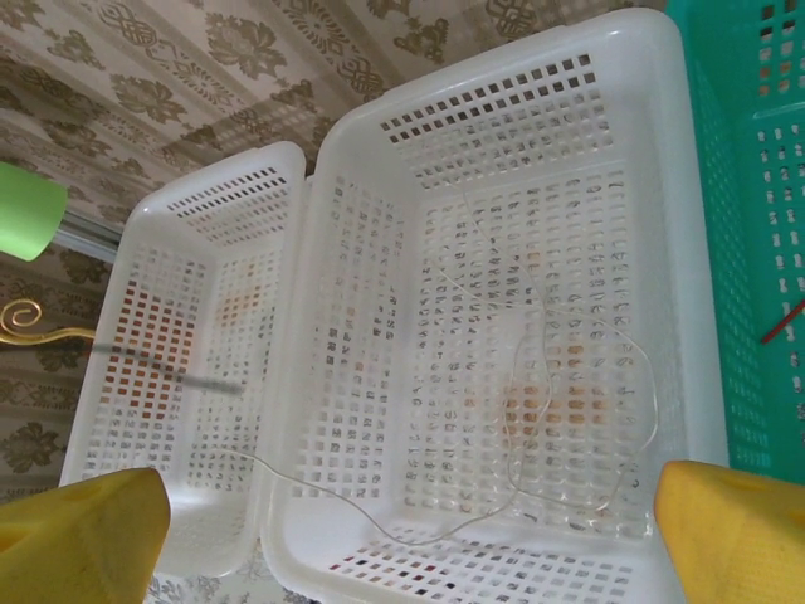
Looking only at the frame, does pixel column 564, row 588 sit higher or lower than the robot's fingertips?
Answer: Lower
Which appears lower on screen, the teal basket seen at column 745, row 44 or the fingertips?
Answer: The fingertips
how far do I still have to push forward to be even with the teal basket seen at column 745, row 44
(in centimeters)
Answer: Roughly 26.3 centimeters
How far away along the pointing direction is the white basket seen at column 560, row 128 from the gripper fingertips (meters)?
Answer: Roughly 0.311 meters
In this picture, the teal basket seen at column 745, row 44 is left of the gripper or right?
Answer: Right
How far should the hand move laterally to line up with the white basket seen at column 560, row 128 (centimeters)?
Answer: Right: 11.5 centimeters
